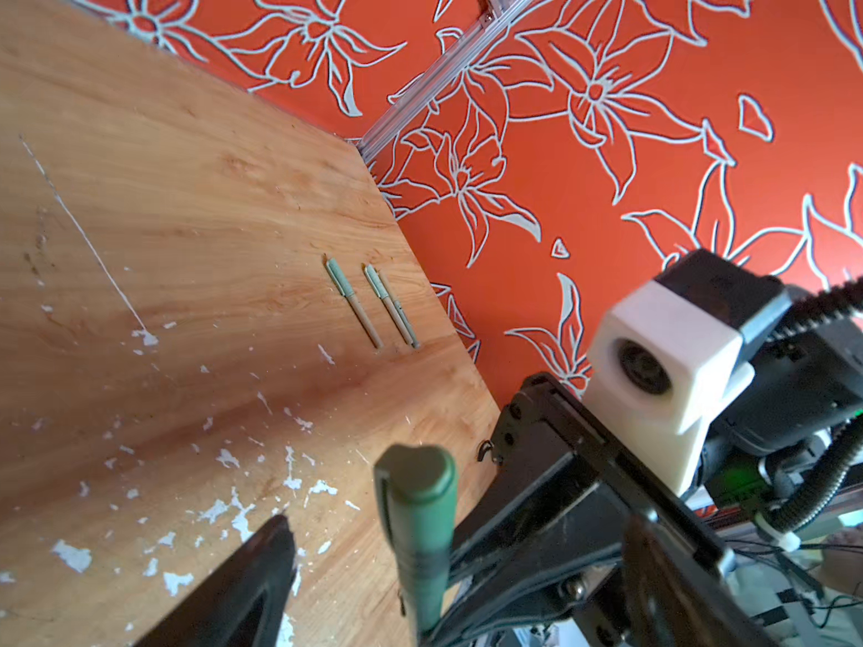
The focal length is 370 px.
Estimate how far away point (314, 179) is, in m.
0.612
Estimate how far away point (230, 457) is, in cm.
29.7
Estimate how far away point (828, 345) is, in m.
0.149
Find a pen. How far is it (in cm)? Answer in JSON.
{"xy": [341, 283], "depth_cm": 52.5}
